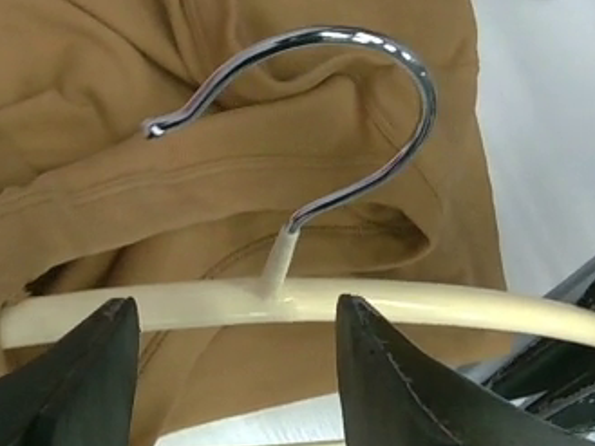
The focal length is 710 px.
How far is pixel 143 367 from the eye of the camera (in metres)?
0.275

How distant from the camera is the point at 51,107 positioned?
0.276 meters

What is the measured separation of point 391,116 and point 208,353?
0.437 ft

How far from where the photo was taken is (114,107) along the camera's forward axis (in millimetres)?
288

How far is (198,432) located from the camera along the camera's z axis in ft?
1.020

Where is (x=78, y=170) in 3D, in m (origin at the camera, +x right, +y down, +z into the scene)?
(-0.079, -0.019, 0.249)

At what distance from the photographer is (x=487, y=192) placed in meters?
0.404

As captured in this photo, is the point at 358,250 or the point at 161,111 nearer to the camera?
the point at 161,111

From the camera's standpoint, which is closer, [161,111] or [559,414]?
[559,414]

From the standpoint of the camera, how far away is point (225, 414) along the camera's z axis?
310mm

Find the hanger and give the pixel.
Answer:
(456, 311)

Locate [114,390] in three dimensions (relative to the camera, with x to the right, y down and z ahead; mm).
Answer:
(-31, 29, 118)

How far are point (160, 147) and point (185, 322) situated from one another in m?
0.117

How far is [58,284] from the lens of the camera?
0.271 metres

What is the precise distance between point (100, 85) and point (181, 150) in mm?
46

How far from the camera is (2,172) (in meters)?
0.261

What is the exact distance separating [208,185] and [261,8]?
0.106 meters

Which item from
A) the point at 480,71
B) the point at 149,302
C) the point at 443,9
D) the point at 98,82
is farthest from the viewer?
the point at 480,71
